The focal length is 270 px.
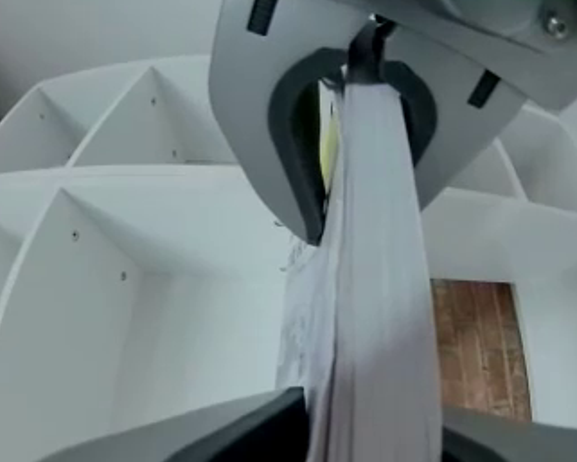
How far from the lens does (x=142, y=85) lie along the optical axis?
0.438m

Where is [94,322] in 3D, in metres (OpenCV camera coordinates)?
(-0.289, 0.126, 0.350)

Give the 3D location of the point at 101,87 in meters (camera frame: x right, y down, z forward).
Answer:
(-0.387, -0.299, 0.488)

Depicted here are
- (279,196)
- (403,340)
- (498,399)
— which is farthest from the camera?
(498,399)

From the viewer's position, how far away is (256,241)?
36.4 centimetres

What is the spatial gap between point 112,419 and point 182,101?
58.0cm

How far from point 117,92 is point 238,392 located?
0.607 metres

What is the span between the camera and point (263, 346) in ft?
1.372

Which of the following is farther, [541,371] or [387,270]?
[541,371]

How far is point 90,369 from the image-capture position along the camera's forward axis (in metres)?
0.328

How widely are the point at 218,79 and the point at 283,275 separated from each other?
0.389m

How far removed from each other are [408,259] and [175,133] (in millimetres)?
614

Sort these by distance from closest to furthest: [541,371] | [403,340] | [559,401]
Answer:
1. [403,340]
2. [559,401]
3. [541,371]

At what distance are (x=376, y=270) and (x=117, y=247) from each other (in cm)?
45.3

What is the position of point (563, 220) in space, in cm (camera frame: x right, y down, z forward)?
(37.0, -2.6, 26.2)

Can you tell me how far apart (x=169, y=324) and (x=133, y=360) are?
0.087m

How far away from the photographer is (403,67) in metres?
0.062

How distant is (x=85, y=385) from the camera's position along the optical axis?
311mm

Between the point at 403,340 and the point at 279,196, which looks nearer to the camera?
the point at 403,340

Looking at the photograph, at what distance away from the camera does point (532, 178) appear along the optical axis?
47.2 centimetres

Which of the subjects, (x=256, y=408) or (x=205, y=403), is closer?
(x=256, y=408)

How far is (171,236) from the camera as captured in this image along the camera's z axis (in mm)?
373

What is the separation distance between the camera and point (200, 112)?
53.2 cm
